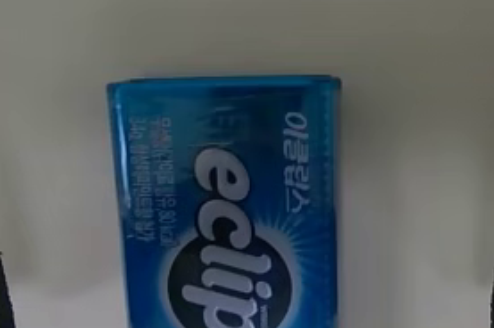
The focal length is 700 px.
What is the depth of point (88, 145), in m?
0.139
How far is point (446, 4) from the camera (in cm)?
13.2
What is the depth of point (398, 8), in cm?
13.2
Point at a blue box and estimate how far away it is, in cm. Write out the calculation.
Location: (223, 159)
Opposite edges: (127, 287), (336, 287)
Size in the image = 336 − 127 = 209 px
Real size ≈ 3.6 cm
Depth = focal length × real size / size in the image = 700 × 3.6 / 209 = 12.1 cm
